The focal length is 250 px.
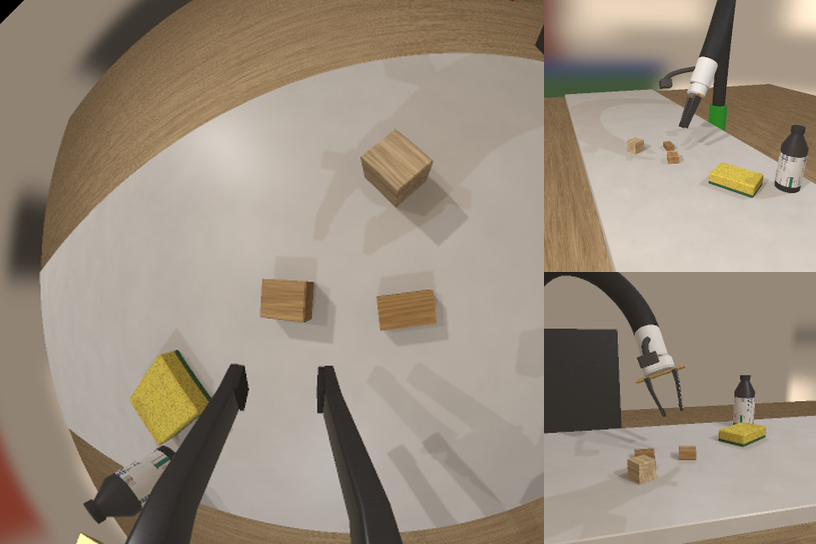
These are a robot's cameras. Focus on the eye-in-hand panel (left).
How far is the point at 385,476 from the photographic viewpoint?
0.509ft

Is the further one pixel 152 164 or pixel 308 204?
pixel 152 164

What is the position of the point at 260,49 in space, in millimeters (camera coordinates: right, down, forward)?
(-130, -1556, 1250)

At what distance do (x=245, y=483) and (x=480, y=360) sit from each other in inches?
11.00

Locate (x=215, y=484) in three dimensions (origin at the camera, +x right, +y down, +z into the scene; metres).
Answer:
(-0.083, 0.273, 0.235)

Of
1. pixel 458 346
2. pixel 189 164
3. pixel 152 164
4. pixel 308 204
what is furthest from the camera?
pixel 152 164

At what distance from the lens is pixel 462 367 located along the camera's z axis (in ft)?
0.47

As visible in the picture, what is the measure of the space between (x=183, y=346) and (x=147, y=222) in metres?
0.17

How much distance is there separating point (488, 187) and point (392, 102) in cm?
11.6

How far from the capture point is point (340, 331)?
187 mm

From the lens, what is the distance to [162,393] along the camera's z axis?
9.12 inches

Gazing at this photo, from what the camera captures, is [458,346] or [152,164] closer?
[458,346]

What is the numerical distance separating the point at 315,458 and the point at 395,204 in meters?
0.24

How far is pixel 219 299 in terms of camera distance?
238 mm

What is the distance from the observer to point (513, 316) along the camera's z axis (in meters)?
0.13

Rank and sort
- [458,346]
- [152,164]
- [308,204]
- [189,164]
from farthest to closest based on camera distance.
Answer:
[152,164] → [189,164] → [308,204] → [458,346]

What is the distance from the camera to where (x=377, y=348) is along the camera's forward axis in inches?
6.84

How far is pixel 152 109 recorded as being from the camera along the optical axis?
1.67 m

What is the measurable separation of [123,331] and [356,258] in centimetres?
32.4

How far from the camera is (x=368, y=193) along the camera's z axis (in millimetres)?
184

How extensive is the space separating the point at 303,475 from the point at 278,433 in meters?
0.06

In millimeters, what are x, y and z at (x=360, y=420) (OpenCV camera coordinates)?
(73, 124, 173)

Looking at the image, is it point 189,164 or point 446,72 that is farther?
point 189,164
